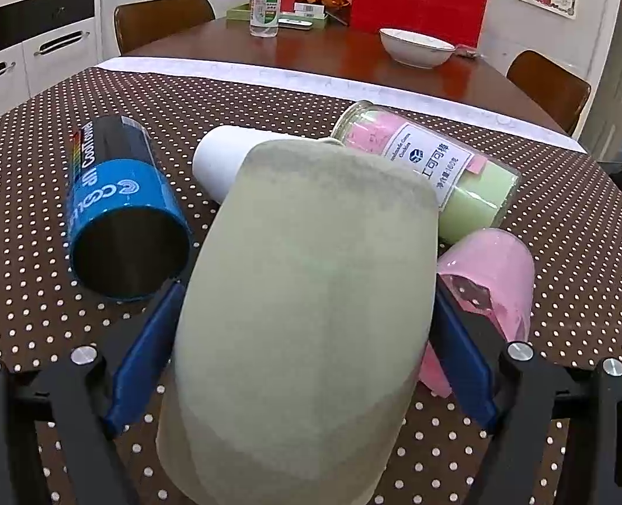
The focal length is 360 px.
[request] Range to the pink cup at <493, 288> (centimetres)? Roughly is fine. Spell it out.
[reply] fourteen centimetres
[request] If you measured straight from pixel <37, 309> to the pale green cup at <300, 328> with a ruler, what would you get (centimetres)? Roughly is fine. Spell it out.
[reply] seventeen centimetres
